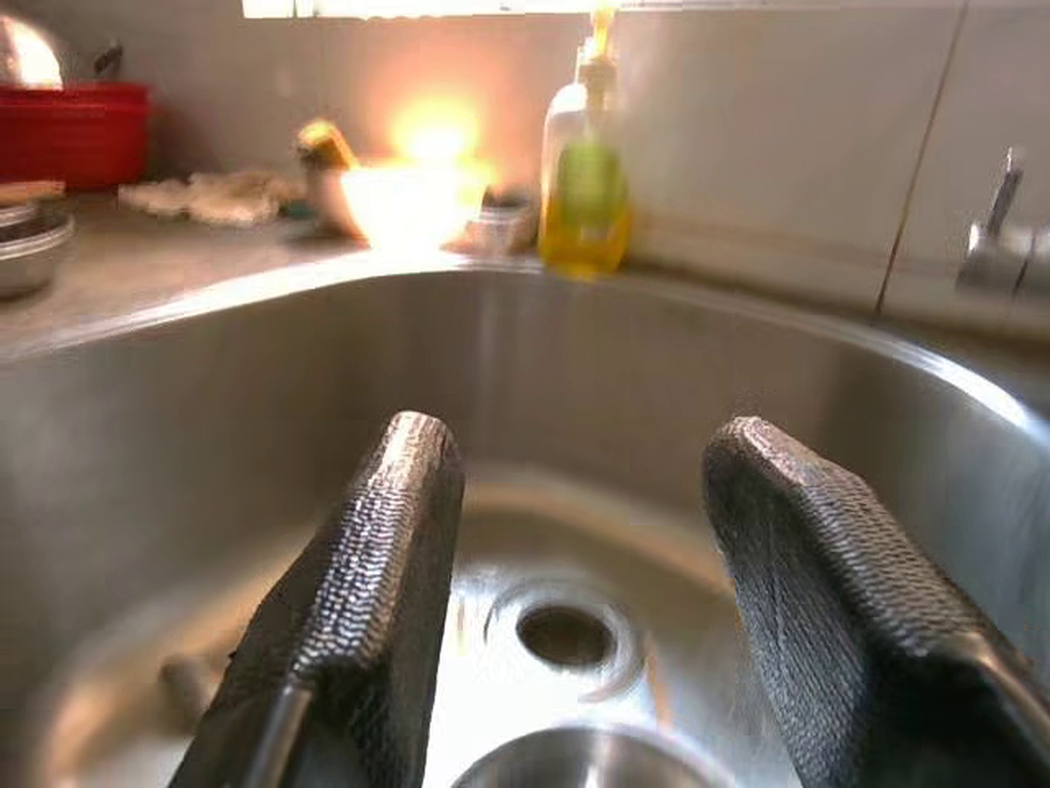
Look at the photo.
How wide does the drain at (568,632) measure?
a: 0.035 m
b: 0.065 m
b: 0.065 m
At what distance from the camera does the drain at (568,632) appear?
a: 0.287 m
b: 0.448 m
b: 0.448 m
